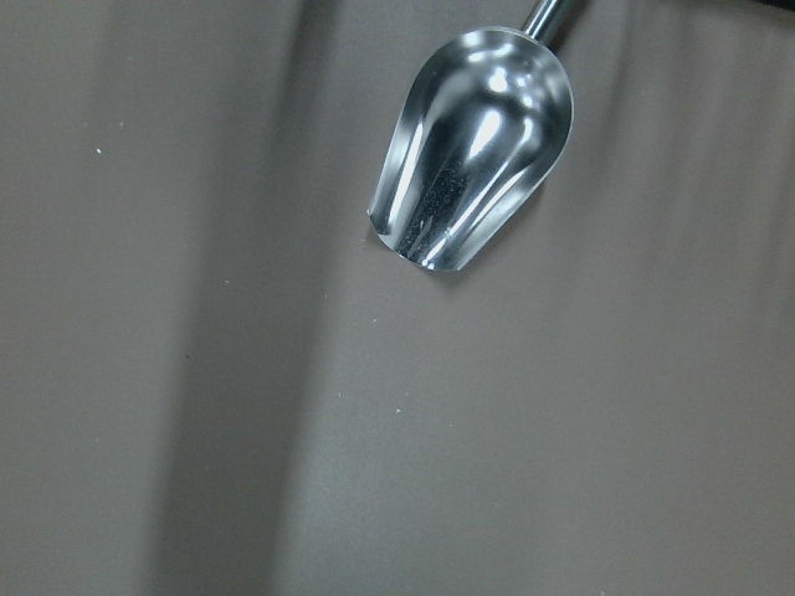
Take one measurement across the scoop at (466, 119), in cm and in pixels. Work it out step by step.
Physical size ≈ 9.8 cm
Opposite edges: (408, 93), (556, 161)
Size in the image = √((556 − 408)² + (161 − 93)²) = 163 px
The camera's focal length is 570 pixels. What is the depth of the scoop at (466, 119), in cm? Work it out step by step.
Depth = focal length × physical size ÷ size in the image = 570 × 9.8 ÷ 163 = 34.3 cm
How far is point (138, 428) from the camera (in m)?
0.389
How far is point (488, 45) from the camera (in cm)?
33.5
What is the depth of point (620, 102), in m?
0.368
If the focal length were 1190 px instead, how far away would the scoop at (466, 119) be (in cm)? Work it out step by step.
Depth = focal length × physical size ÷ size in the image = 1190 × 9.8 ÷ 163 = 71.5 cm
